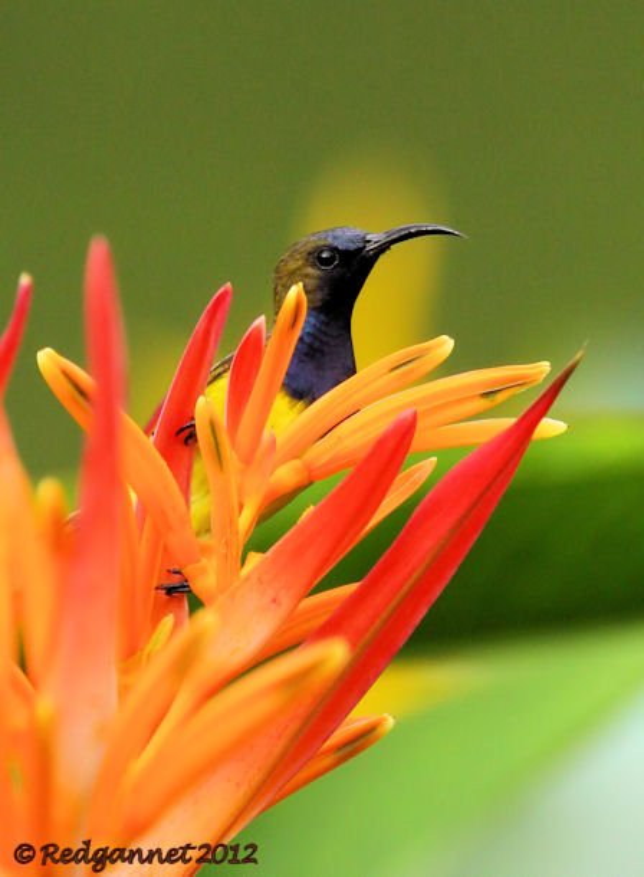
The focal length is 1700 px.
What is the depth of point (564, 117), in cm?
35.3
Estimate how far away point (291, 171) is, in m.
0.348
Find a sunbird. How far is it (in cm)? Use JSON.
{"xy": [321, 329], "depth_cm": 31.3}
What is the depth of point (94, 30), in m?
0.368
